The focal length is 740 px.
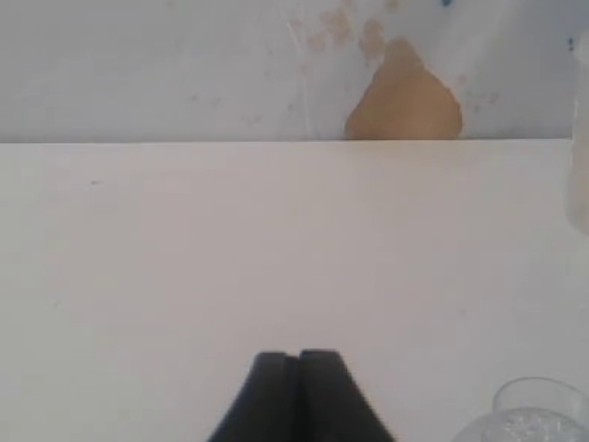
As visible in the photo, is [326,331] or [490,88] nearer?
[326,331]

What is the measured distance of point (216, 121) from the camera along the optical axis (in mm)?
714

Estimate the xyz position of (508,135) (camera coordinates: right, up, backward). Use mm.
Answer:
(201, 81, -702)

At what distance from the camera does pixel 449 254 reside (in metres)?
0.528

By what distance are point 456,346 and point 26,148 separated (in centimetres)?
48.0

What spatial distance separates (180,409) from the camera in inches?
15.71

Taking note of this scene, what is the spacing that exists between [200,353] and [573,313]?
0.229 m

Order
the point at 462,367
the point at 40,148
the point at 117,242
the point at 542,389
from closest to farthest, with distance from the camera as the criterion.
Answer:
the point at 542,389, the point at 462,367, the point at 117,242, the point at 40,148

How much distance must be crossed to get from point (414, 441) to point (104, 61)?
1.543 feet

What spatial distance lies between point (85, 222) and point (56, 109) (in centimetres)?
18.3

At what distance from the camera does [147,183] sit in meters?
0.646

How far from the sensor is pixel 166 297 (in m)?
0.491

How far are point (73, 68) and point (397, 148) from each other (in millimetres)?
314

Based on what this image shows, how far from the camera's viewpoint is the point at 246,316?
0.469 meters

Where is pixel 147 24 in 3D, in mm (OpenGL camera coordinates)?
(-133, 178, -667)

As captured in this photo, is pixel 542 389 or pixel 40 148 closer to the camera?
pixel 542 389

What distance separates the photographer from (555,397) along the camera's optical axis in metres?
0.320

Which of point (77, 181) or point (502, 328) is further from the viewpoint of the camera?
point (77, 181)

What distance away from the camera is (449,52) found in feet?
2.177

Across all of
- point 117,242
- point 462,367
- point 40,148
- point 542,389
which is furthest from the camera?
point 40,148

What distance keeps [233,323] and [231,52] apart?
30.5 centimetres

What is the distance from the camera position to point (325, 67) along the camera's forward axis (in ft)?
2.223

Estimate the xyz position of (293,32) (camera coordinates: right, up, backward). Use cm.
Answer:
(-0.1, 17.0, -66.2)
